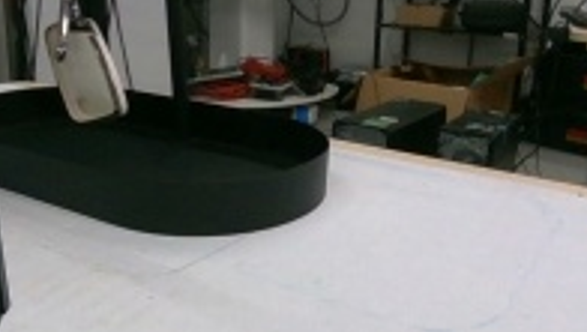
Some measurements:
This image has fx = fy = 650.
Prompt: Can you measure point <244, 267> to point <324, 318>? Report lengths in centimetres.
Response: ~5.4 centimetres

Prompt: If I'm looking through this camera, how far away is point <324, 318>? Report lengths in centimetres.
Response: ~26.3 centimetres

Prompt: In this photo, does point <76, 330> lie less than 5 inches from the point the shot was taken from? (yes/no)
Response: no

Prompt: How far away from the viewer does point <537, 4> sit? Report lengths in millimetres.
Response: ~3157 millimetres

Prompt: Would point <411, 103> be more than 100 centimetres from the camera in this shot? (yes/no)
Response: yes

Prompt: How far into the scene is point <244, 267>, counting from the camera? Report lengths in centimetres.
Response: ~30.1 centimetres

